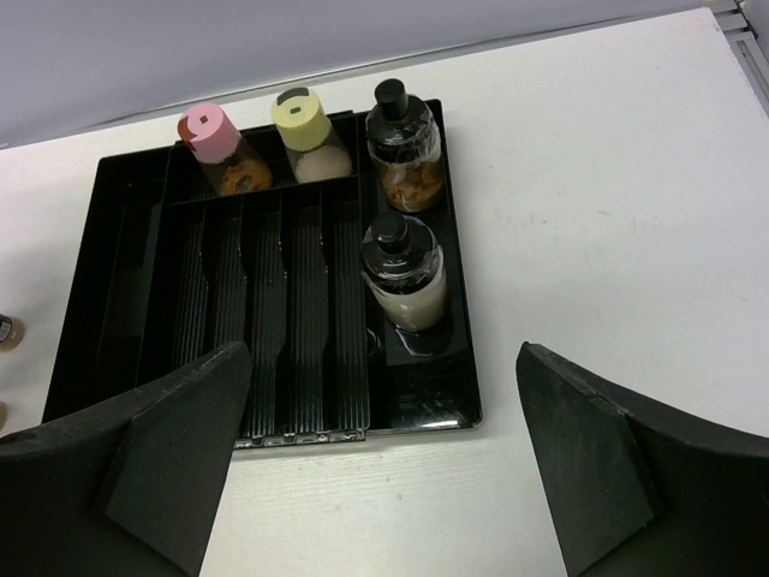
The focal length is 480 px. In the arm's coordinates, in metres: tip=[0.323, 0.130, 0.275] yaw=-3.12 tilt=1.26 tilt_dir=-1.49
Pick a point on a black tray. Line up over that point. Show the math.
Black tray: at (216, 325)
Where the gripper would land: (439, 434)
Gap right in the picture ≈ -0.218 m
Gap up in the picture ≈ 0.109 m
Picture right, in the arm's axes = (cos(yaw), sin(yaw)) = (cos(-3.12), sin(-3.12)) = (-1.000, -0.022)
Picture up, in the arm's axes = (-sin(yaw), cos(yaw)) = (0.022, -1.000)
Move = gap right × picture right + gap up × picture up = -0.218 × (-1.000, -0.022) + 0.109 × (0.022, -1.000) = (0.220, -0.104) m
New position = tip + move = (0.323, 0.130) + (0.220, -0.104) = (0.543, 0.026) m
Length of the move = √(0.220² + (-0.104)²) = 0.243 m
Lined up before moving (within 0.02 m)? 0.243 ≥ 0.02, so no
